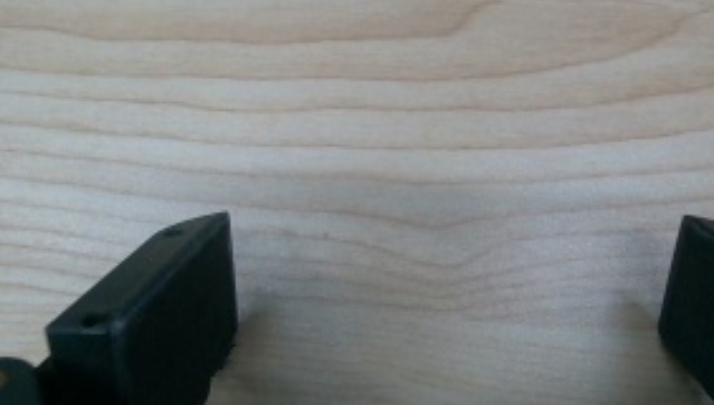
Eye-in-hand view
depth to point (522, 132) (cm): 12.8
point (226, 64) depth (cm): 13.7
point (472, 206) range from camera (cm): 12.0
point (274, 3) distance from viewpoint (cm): 14.7
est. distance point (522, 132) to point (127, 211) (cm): 9.0
